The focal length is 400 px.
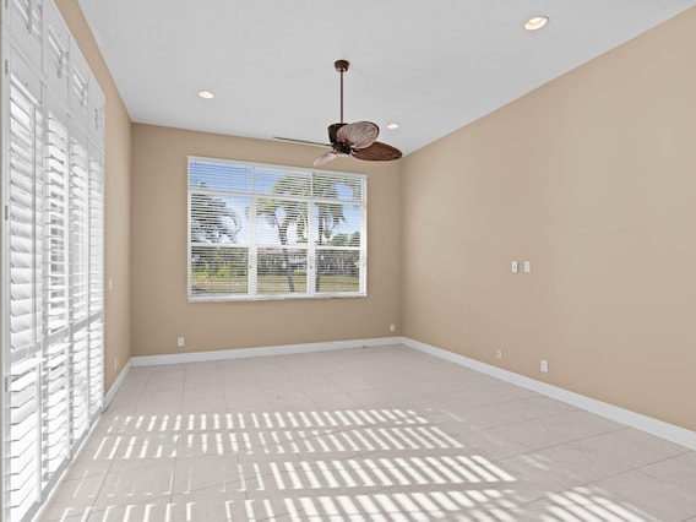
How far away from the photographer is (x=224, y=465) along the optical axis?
2.52 meters

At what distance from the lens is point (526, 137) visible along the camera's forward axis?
4.29 meters

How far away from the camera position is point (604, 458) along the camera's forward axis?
2.71 m

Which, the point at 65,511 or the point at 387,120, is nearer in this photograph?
the point at 65,511

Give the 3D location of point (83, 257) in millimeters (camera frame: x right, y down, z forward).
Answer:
(-1879, -22, 2759)

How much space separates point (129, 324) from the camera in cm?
472

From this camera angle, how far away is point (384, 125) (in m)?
5.13

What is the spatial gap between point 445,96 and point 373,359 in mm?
3375

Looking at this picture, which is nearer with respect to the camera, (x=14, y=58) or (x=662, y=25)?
(x=14, y=58)

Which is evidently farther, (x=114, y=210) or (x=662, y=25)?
(x=114, y=210)

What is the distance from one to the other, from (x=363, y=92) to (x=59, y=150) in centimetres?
289

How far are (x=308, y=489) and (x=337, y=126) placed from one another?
9.12 feet

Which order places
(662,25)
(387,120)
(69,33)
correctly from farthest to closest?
(387,120) > (662,25) > (69,33)

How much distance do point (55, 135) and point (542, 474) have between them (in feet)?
11.4

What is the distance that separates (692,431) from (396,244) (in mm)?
4248

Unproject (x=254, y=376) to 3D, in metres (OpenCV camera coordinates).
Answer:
(-1.08, 1.33, 4.54)

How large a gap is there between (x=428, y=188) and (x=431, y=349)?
2362mm

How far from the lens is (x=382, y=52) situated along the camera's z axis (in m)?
3.40

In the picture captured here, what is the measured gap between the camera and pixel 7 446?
161 cm

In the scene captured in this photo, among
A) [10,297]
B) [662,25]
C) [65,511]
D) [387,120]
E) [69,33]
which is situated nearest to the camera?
[10,297]

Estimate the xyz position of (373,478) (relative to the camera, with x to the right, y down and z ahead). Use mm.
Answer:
(149, 1312, 2408)

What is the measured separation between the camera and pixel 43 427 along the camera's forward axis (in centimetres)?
194

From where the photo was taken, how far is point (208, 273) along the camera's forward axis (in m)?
5.31
